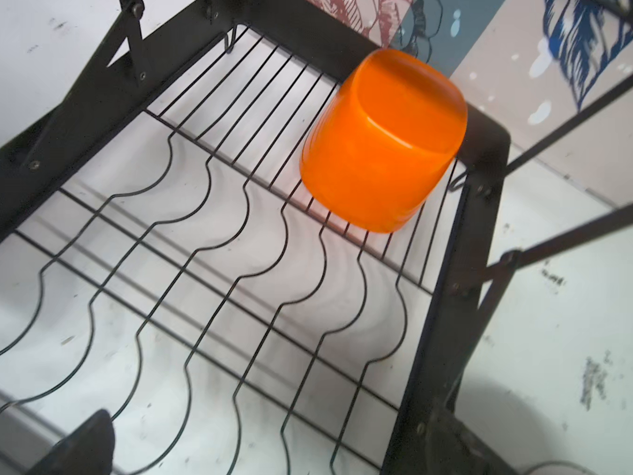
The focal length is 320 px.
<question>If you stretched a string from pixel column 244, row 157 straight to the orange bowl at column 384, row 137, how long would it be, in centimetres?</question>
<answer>12.2 centimetres.</answer>
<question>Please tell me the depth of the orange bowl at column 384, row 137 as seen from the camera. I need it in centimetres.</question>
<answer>21.1 centimetres.</answer>
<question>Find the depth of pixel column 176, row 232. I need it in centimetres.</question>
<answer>22.4 centimetres.</answer>
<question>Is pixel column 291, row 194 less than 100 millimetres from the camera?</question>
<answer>No.</answer>
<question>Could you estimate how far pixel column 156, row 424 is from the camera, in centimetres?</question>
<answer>18.0 centimetres.</answer>
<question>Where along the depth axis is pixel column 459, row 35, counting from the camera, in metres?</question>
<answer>0.406 metres.</answer>
